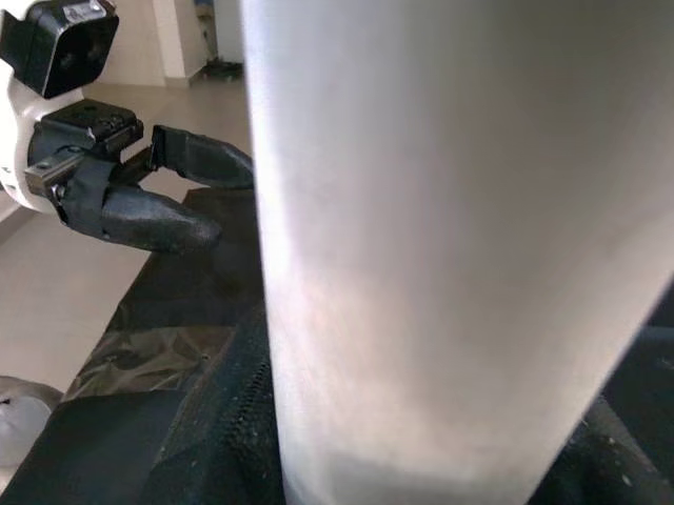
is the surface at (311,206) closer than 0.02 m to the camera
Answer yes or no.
no
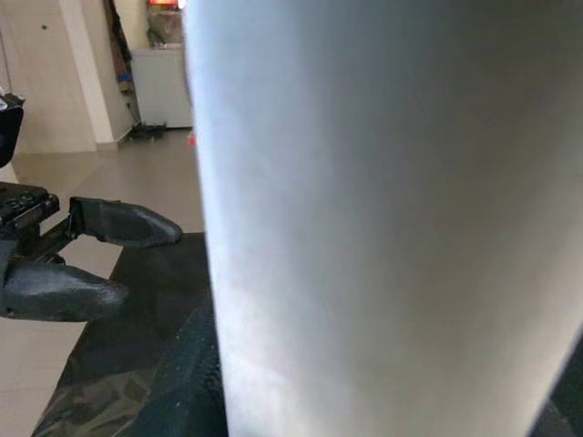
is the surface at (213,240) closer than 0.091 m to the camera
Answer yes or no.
yes
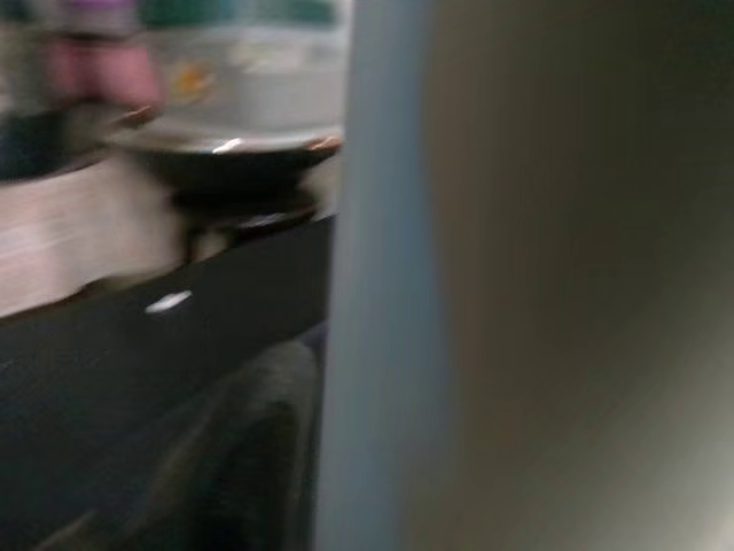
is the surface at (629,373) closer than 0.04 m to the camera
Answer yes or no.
no
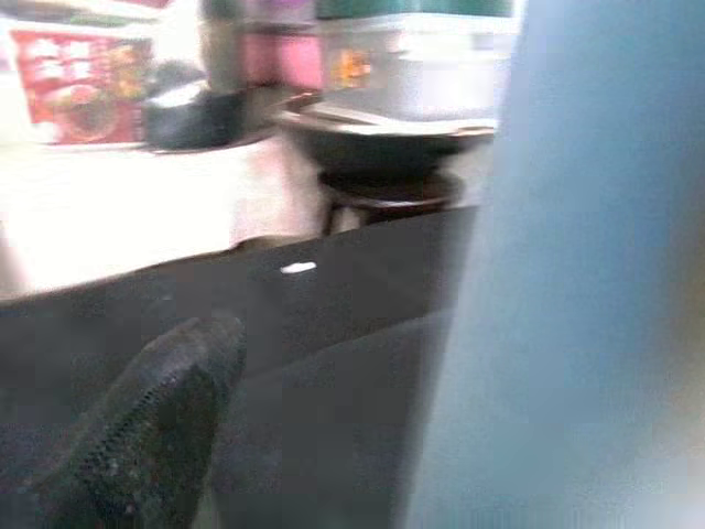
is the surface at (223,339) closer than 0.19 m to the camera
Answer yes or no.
yes
